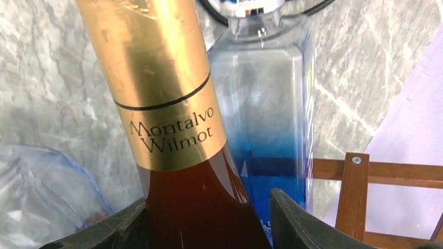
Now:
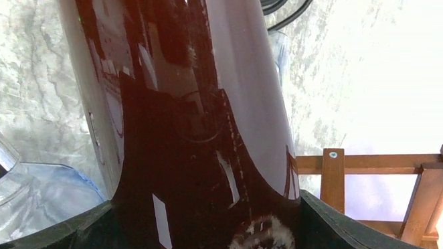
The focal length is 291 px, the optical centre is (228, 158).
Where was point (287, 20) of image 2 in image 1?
[317, 7]
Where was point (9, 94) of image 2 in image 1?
[7, 69]
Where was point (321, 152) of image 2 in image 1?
[343, 157]
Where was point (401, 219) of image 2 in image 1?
[427, 236]
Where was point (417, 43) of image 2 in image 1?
out of view
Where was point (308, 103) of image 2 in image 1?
[333, 102]
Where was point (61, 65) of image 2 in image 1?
[65, 41]
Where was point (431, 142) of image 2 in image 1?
out of view
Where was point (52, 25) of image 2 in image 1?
out of view
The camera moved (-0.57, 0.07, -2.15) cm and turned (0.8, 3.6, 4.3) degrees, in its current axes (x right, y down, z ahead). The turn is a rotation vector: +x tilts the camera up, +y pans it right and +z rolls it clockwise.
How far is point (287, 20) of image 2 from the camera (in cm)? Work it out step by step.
Same point in image 1: (317, 7)
Lens distortion: small
With the camera's turn undone = (317, 7) rotated by (-0.8, -3.6, -4.3) degrees = (286, 9)
Parallax in y = 9 - 20 = -11 px
Pixels from centre = 9 - 158 = -149 px
Depth = (focal length * move down - pixels from centre * move ahead) / parallax = (291 * 0.07 - (-149) * (-2.15)) / (-11) = (20.37 - 320.35) / (-11) = -299.98 / (-11) = 27.3 cm
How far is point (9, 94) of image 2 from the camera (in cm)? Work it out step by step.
Same point in image 1: (7, 69)
Lens distortion: small
With the camera's turn undone = (7, 69) rotated by (-0.8, -3.6, -4.3) degrees = (-29, 87)
Parallax in x = -29 - 9 = -38 px
Pixels from centre = -29 - 228 = -257 px
Depth = (focal length * move right - pixels from centre * move ahead) / parallax = (291 * (-0.57) - (-257) * (-2.15)) / (-38) = (-165.87 - 552.55) / (-38) = -718.42 / (-38) = 18.9 cm
